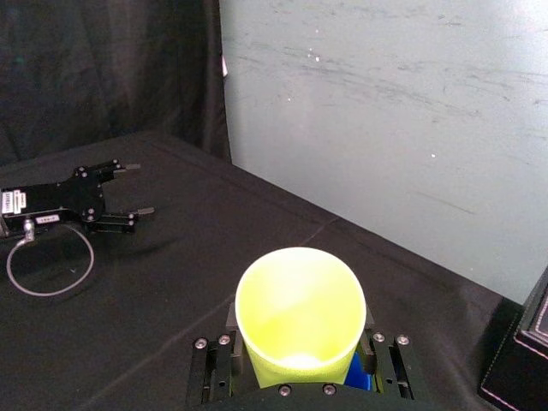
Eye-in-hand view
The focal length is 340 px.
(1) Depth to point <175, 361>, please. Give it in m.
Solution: ~0.336 m
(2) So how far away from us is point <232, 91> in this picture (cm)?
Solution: ~102.7 cm
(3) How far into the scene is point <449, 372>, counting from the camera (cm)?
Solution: ~33.2 cm
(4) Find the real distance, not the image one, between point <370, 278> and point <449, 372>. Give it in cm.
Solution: ~13.9 cm
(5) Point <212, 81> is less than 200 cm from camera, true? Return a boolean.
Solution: True
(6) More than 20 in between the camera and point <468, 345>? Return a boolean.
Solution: False
